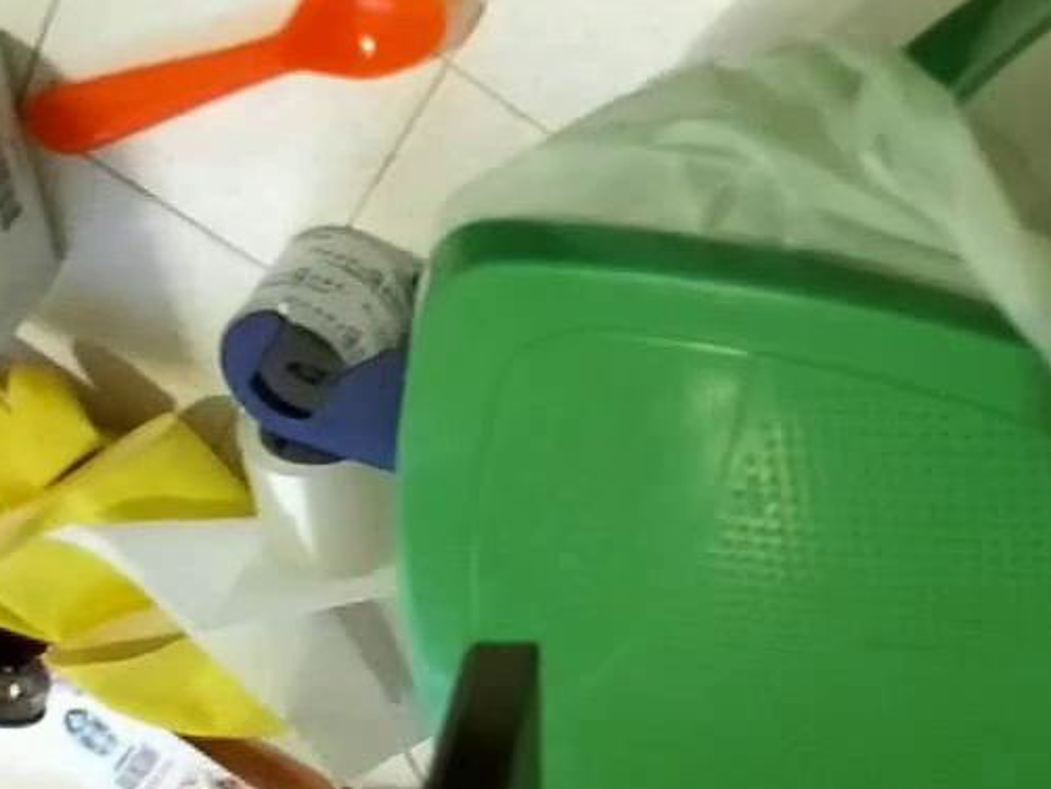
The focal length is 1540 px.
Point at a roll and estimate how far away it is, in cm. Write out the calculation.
Position in the image: (331, 304)
Edges: (299, 461), (332, 227)
Size in pixels = √((332 − 299)² + (461 − 227)²) = 236 px
Actual size ≈ 7.8 cm
Distance from the camera = focal length × actual size / size in pixels = 1540 × 7.8 / 236 = 50.9 cm
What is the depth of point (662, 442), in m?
0.250
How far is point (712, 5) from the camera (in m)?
0.436
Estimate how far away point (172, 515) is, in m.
0.568
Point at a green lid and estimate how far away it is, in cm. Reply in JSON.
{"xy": [857, 622], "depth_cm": 25.6}
